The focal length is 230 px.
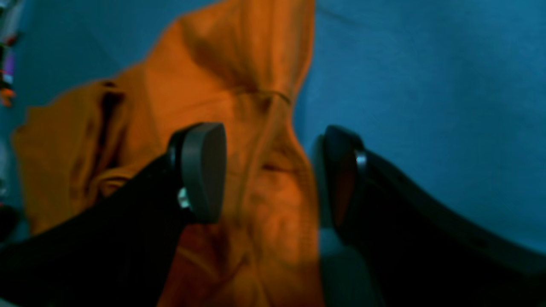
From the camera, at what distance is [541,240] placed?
0.077m
